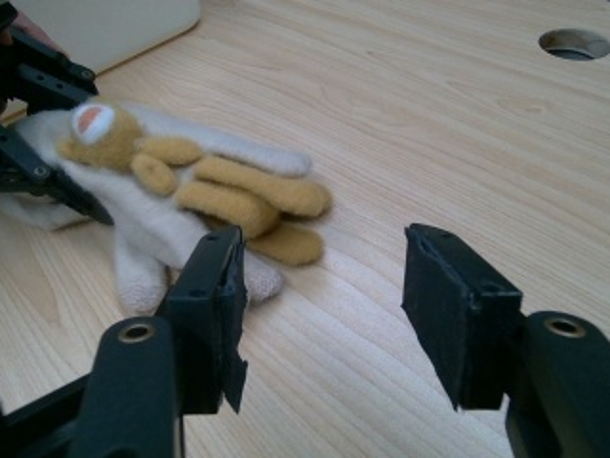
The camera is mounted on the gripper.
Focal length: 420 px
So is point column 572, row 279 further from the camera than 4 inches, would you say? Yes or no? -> yes
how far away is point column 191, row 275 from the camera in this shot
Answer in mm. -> 80 millimeters
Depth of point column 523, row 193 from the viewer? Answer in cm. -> 23.6 centimeters
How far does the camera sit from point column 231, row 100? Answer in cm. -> 31.6 centimeters
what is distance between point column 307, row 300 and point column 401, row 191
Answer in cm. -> 8.9 centimeters
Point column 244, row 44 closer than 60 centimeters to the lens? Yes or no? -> yes
